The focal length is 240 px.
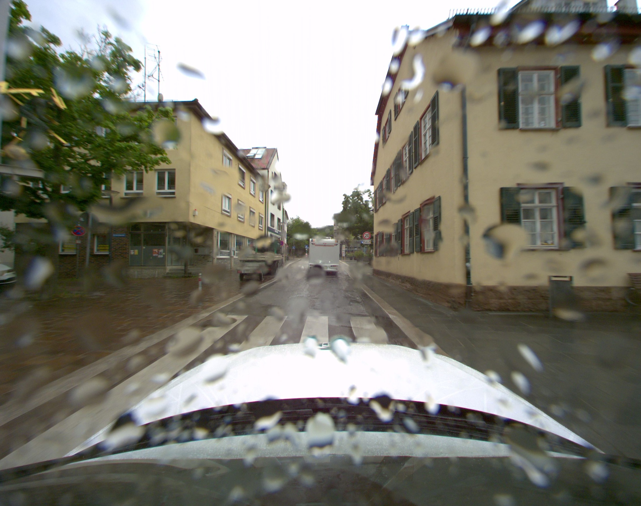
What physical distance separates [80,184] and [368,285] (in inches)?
458

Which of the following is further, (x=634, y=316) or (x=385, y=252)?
(x=385, y=252)

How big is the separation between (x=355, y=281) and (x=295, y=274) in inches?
213

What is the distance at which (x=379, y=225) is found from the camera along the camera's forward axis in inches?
620

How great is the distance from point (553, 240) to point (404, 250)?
491cm

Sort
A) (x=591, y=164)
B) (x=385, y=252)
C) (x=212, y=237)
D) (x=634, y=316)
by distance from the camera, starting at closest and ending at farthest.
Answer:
(x=634, y=316)
(x=591, y=164)
(x=385, y=252)
(x=212, y=237)

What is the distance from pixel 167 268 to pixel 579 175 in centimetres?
1877

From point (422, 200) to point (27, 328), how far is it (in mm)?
10417

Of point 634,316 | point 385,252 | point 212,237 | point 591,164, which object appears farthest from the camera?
point 212,237

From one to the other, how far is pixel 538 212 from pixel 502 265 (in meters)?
1.73

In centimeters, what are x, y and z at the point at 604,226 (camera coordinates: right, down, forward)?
(702, -62, 603)

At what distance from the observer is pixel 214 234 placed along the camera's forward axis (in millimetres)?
17847

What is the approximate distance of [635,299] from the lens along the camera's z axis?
19.1 ft

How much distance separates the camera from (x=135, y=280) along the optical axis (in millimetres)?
13310

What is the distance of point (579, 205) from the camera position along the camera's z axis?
5.99m

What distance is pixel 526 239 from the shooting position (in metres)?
6.22

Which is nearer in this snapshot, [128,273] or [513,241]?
[513,241]

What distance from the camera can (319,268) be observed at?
17.1m

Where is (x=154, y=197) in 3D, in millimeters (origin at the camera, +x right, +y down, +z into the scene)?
(-10536, -3321, 14789)

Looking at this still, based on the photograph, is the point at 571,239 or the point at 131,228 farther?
the point at 131,228

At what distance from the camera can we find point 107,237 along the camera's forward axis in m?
16.2

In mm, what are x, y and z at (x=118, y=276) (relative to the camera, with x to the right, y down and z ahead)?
(-12595, 1501, 14615)

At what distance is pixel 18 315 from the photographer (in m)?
5.18
